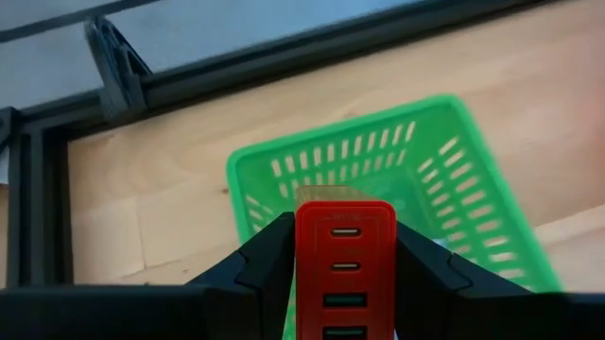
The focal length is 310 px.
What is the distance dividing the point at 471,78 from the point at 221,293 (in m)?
0.227

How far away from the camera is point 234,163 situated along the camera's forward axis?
135 millimetres

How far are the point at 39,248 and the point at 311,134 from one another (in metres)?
0.160

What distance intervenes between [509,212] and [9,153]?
26.7cm

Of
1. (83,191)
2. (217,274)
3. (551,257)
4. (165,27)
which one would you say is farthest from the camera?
(165,27)

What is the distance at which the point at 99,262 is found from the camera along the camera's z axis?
6.97 inches

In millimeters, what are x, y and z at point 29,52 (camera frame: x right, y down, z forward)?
(-1111, -487, 1221)

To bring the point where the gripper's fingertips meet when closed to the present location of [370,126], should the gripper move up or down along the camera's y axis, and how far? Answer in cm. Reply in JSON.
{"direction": "up", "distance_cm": 4.1}

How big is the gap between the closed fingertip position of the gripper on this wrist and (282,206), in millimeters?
68

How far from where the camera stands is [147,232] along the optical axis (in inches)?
7.17

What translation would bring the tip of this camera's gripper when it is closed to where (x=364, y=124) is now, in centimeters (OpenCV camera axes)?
(1.7, -4.1, 2.9)

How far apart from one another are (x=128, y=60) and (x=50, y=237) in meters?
0.118

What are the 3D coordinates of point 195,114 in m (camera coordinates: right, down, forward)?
(-0.075, -0.040, 0.208)

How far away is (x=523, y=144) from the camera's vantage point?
0.193 m

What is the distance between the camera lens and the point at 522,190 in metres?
0.184

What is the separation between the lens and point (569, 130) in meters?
0.196

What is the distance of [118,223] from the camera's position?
0.605 ft

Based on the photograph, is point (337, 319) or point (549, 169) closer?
point (337, 319)

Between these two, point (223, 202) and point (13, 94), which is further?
point (13, 94)

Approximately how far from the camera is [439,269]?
65mm

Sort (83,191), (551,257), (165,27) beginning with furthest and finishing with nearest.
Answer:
(165,27)
(83,191)
(551,257)

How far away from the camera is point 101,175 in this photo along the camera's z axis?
0.195 metres

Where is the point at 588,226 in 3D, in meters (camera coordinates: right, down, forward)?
(0.164, 0.031, 0.175)

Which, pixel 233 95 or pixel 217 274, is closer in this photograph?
pixel 217 274

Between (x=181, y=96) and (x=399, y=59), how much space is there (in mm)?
153

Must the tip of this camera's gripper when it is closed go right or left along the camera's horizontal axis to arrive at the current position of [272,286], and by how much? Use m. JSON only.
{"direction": "left", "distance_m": 0.018}

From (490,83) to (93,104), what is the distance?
0.262m
